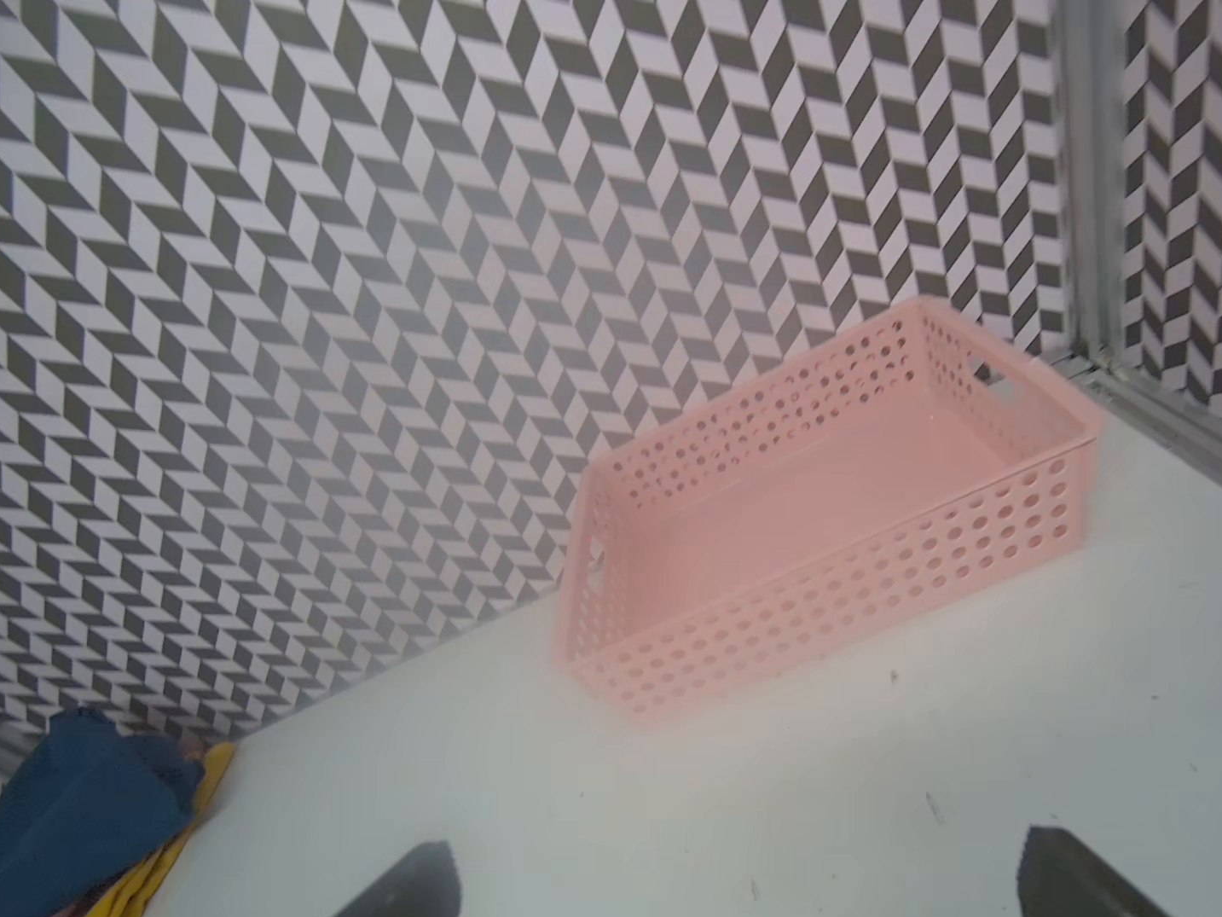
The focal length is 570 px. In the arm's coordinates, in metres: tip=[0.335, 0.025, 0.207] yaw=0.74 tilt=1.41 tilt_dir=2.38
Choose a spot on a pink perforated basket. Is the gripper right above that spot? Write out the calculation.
Pink perforated basket: at (878, 478)
Where the gripper would land: below the picture
Offset right in the picture ≈ 0.082 m
Offset up in the picture ≈ 0.342 m
Picture right, in the arm's axes = (cos(yaw), sin(yaw)) = (cos(0.74), sin(0.74)) = (0.738, 0.674)
Picture up, in the arm's axes = (-sin(yaw), cos(yaw)) = (-0.674, 0.738)
Move = offset right · picture right + offset up · picture up = 0.082 · (0.738, 0.674) + 0.342 · (-0.674, 0.738) = (-0.170, 0.308) m
Target = tip + move = (0.335, 0.025) + (-0.170, 0.308) = (0.165, 0.333) m
Length of the move = √((-0.170)² + 0.308²) = 0.352 m
Lined up (within 0.02 m)? 0.352 ≥ 0.02, so no
